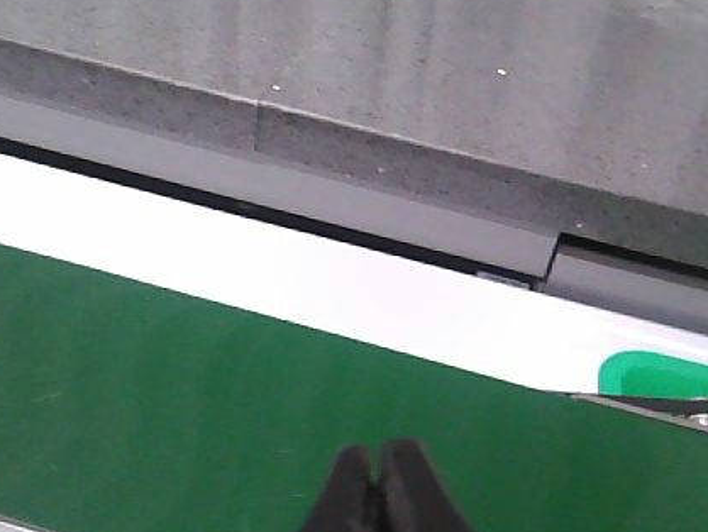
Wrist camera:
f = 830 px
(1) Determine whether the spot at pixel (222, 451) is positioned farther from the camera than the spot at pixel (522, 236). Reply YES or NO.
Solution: NO
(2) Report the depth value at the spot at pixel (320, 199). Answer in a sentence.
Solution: From the lens, the spot at pixel (320, 199) is about 59.5 cm away.
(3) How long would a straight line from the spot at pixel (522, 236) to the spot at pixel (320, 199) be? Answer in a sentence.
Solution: The distance from the spot at pixel (522, 236) to the spot at pixel (320, 199) is 14.4 cm.
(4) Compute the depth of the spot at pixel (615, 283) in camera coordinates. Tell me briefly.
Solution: The depth of the spot at pixel (615, 283) is 58.5 cm.
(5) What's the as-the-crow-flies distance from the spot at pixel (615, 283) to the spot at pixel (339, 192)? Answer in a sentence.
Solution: Between the spot at pixel (615, 283) and the spot at pixel (339, 192), the distance is 20.5 cm.
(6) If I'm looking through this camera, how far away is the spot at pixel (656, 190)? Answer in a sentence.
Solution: The range from the camera to the spot at pixel (656, 190) is 54.6 cm.
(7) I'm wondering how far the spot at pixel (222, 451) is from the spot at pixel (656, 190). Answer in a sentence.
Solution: Between the spot at pixel (656, 190) and the spot at pixel (222, 451), the distance is 34.7 cm.
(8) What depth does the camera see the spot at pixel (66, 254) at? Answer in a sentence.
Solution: The scene depth at the spot at pixel (66, 254) is 55.0 cm.
